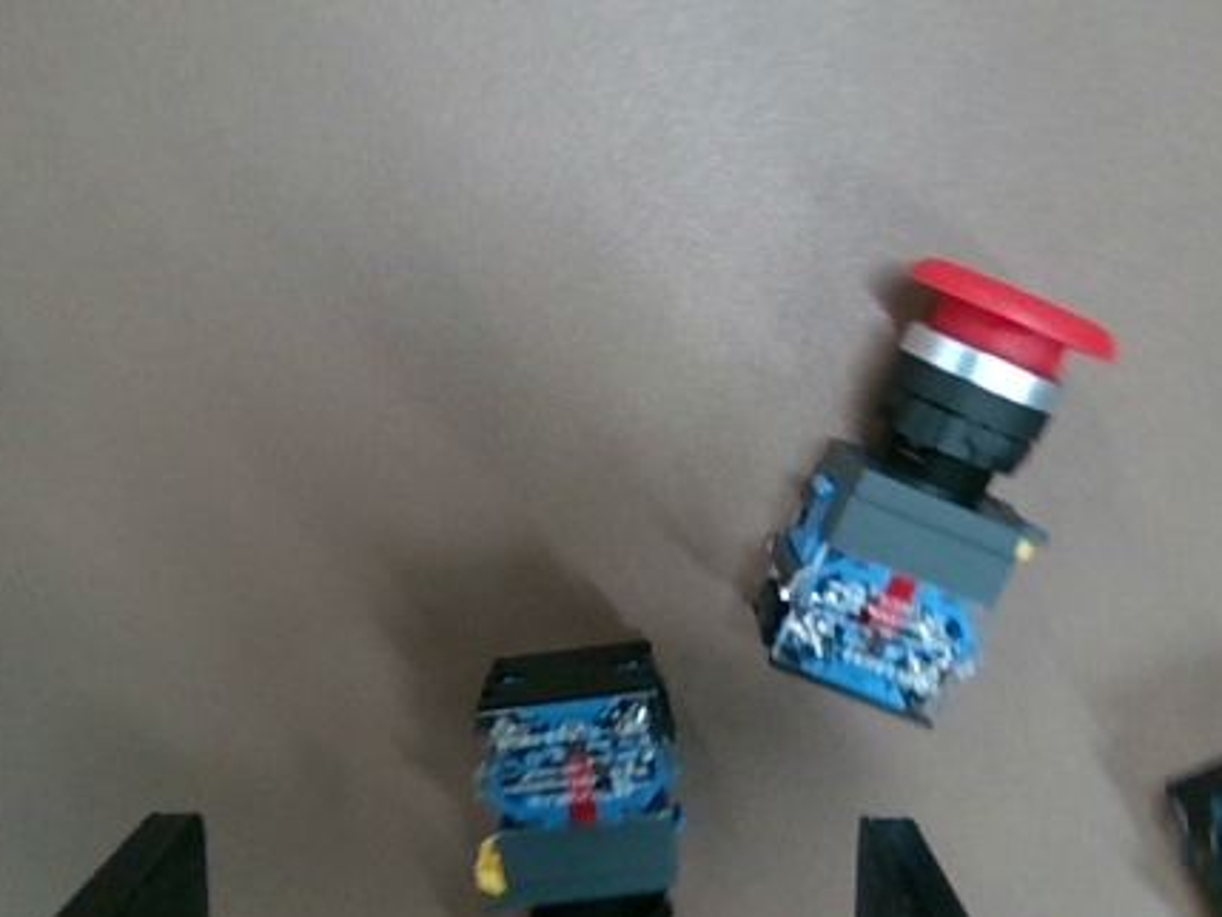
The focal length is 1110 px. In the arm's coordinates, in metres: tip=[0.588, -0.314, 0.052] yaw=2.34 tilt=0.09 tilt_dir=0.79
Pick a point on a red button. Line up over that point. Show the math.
Red button: at (591, 870)
Spot straight below the gripper: (546, 736)
Error right in the picture ≈ 0.007 m
Error up in the picture ≈ -0.025 m
Picture right, in the arm's axes = (cos(yaw), sin(yaw)) = (cos(2.34), sin(2.34)) = (-0.696, 0.718)
Picture up, in the arm's axes = (-sin(yaw), cos(yaw)) = (-0.718, -0.696)
Move = error right · picture right + error up · picture up = 0.007 · (-0.696, 0.718) + (-0.025) · (-0.718, -0.696) = (0.013, 0.022) m
New position = tip + move = (0.588, -0.314) + (0.013, 0.022) = (0.601, -0.292) m
Length of the move = √(0.013² + 0.022²) = 0.026 m
Already lined up (within 0.02 m)? 0.026 ≥ 0.02, so no
